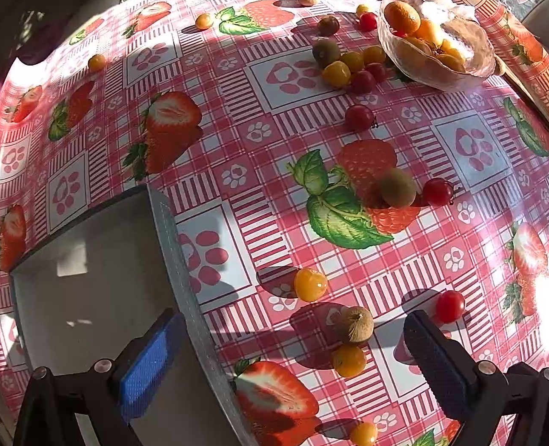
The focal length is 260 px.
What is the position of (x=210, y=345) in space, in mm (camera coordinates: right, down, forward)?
(-44, 81, 159)

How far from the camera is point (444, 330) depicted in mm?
155

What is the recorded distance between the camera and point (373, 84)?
0.619 ft

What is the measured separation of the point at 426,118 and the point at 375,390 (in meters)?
0.229

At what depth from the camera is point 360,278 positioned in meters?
0.170

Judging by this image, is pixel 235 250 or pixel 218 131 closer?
pixel 235 250

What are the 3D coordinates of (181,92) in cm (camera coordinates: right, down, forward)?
(-9.1, -12.6, 22.1)

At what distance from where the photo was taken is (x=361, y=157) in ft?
0.622

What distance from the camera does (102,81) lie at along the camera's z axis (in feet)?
0.805

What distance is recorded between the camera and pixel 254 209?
7.42 inches

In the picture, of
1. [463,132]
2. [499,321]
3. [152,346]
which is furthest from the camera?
[463,132]

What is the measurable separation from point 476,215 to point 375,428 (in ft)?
0.609

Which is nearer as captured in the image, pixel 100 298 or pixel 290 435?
pixel 290 435

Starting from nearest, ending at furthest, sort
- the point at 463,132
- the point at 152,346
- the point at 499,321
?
the point at 152,346 → the point at 499,321 → the point at 463,132

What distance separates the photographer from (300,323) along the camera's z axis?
0.168 metres

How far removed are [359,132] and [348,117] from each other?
1.8 cm

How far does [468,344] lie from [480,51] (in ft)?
0.961

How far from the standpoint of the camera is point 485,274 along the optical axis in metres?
0.159

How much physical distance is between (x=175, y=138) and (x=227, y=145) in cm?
4.9

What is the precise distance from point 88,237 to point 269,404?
0.199 m

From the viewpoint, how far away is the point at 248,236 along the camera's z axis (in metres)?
0.185

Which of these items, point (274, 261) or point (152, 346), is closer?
point (152, 346)

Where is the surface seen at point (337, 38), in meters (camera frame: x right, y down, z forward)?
(0.062, -0.196, 0.222)
